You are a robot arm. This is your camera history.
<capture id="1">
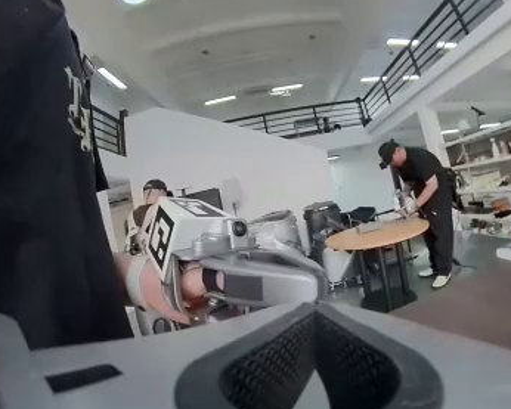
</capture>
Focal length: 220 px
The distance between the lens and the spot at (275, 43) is 5.94 metres.
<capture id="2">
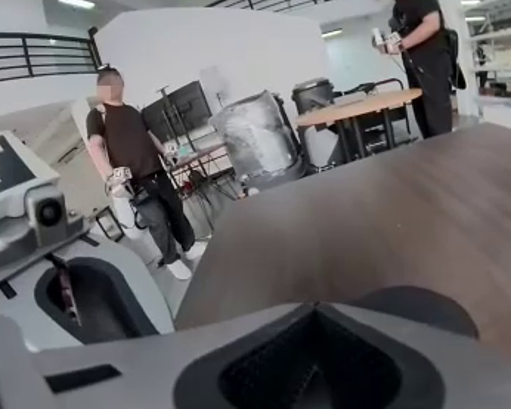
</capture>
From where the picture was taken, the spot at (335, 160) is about 2.28 metres away.
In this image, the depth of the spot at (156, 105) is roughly 3.56 metres.
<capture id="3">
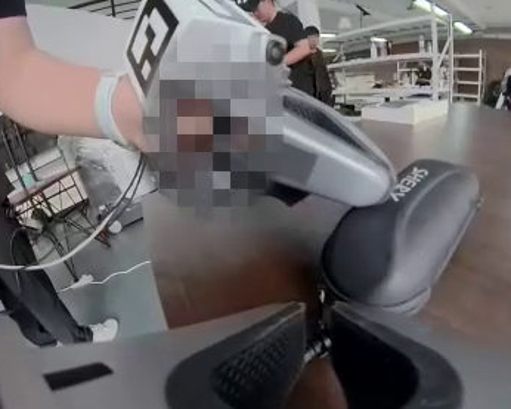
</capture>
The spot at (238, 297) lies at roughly 0.16 metres from the camera.
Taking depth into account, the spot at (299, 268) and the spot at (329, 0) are 5.13 metres apart.
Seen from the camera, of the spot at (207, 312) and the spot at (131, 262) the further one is the spot at (131, 262).
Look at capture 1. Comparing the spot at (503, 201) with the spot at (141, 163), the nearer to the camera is the spot at (503, 201).
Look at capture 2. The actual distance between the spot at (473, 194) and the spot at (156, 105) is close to 4.23 metres.
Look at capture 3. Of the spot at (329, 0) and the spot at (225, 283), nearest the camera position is the spot at (225, 283).
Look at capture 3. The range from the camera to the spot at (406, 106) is 0.45 metres.
